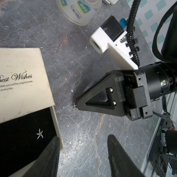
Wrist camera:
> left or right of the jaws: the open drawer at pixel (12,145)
Left, I think.
